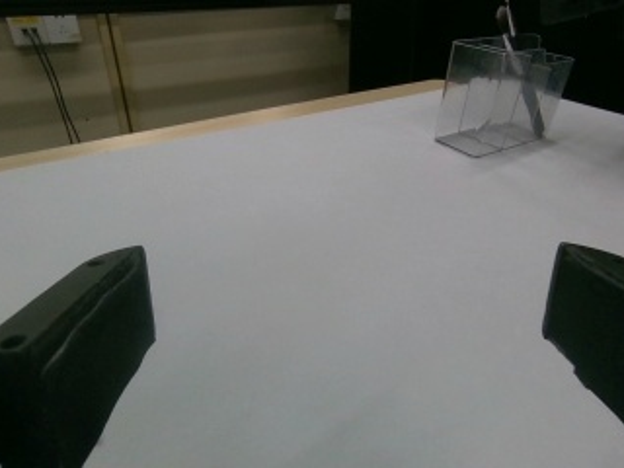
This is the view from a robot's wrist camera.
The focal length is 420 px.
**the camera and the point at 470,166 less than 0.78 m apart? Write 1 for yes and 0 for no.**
1

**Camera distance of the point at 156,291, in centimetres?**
Approximately 24.8 cm.

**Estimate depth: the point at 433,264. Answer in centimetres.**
Roughly 28.2 cm.

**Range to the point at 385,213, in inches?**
13.1 in, roughly.

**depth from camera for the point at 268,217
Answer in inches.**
Close to 12.6 in.

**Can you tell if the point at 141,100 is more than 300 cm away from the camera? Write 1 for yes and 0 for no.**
0

